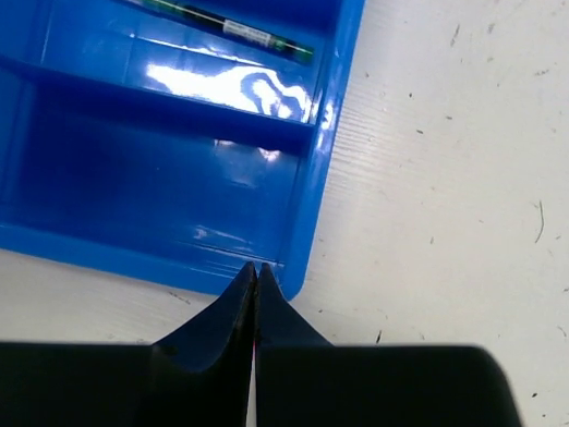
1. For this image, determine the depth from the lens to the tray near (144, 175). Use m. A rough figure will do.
Approximately 0.28 m.
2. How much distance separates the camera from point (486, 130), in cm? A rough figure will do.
29 cm from the camera.
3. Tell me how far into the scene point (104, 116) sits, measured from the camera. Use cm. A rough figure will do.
Somewhere near 28 cm.
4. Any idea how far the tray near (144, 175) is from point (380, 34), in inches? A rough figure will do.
About 7 in.
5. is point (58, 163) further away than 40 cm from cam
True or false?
False
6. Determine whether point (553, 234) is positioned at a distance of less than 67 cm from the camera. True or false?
True
